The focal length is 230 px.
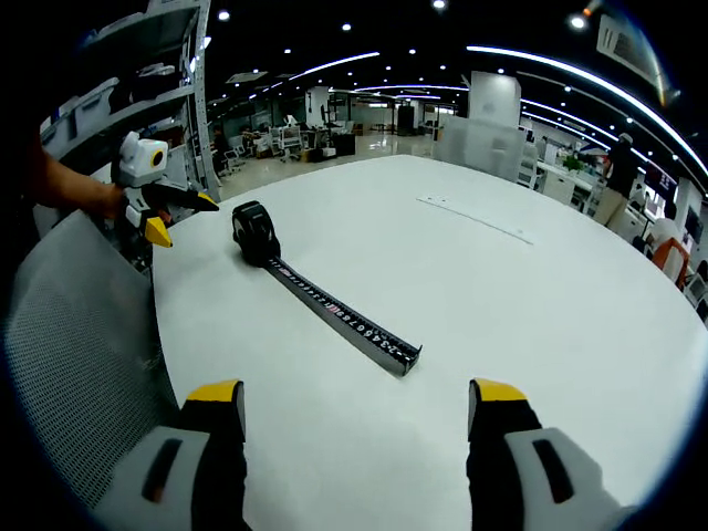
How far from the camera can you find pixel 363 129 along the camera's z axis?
528.9 centimetres

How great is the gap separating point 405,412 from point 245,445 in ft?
0.450

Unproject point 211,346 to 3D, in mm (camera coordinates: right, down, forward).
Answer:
(-163, 81, 212)

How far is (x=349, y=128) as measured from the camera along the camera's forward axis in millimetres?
4937

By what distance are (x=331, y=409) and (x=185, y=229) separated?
556 millimetres

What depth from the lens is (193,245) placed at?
0.395 metres

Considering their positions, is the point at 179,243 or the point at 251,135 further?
the point at 251,135

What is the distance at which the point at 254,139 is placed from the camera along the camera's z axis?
15.086 feet

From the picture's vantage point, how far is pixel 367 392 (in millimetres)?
182

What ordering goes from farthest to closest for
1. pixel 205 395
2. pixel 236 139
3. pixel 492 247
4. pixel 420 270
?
pixel 236 139 > pixel 492 247 > pixel 420 270 > pixel 205 395

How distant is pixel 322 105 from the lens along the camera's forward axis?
4.835 meters

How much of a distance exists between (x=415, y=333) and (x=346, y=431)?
121mm

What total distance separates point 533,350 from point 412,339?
0.480 ft

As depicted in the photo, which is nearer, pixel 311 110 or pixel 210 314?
pixel 210 314

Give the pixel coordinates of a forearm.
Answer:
(61, 183)

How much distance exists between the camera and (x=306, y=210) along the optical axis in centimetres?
48.8

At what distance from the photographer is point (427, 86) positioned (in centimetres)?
459.1

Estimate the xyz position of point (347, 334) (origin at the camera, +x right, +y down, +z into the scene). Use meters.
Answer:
(-0.012, 0.061, 0.224)
